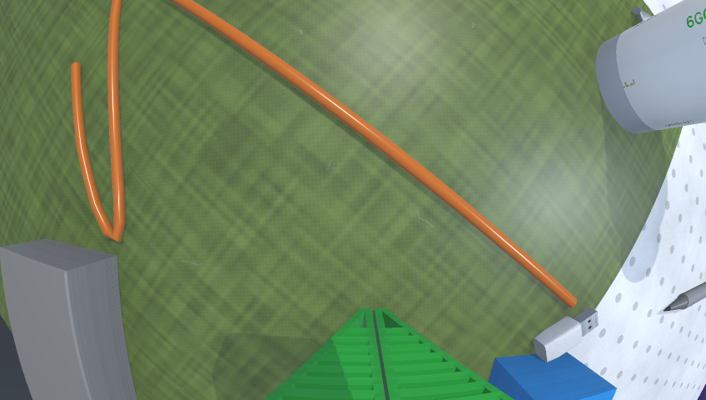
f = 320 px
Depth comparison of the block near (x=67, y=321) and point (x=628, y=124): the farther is point (x=628, y=124).
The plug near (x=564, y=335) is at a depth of 0.104 m.
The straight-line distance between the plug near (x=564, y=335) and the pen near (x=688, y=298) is 0.116 m.
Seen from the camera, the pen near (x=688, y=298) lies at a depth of 0.111 m.
